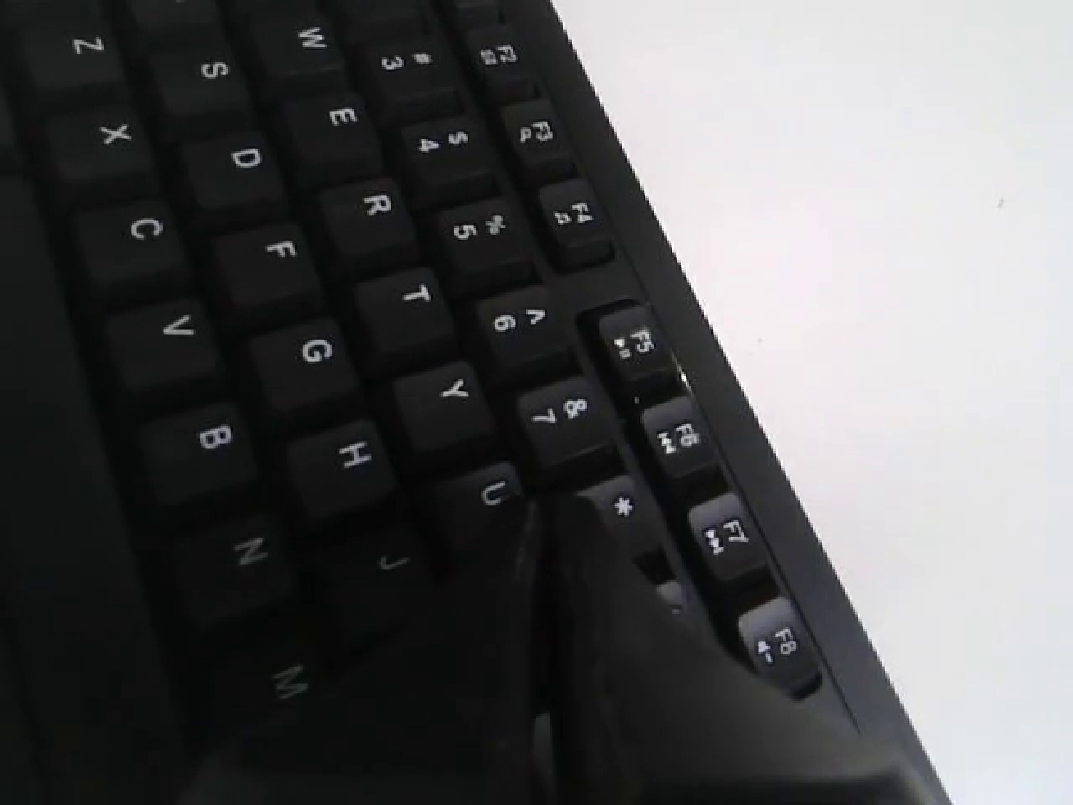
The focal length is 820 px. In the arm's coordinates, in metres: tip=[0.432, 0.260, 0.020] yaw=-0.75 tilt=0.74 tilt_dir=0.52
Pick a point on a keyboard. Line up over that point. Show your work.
Keyboard: pixel (344, 289)
Spot straight below the gripper: (520, 608)
Gap right in the picture ≈ -0.033 m
Gap up in the picture ≈ 0.053 m
Picture right, in the arm's axes = (cos(yaw), sin(yaw)) = (cos(-0.75), sin(-0.75)) = (0.732, -0.682)
Picture up, in the arm's axes = (-sin(yaw), cos(yaw)) = (0.682, 0.732)
Move = gap right × picture right + gap up × picture up = -0.033 × (0.732, -0.682) + 0.053 × (0.682, 0.732) = (0.012, 0.061) m
New position = tip + move = (0.432, 0.260) + (0.012, 0.061) = (0.444, 0.321) m
Distance to move = √(0.012² + 0.061²) = 0.062 m
Already lined up (within 0.02 m)? 0.062 ≥ 0.02, so no
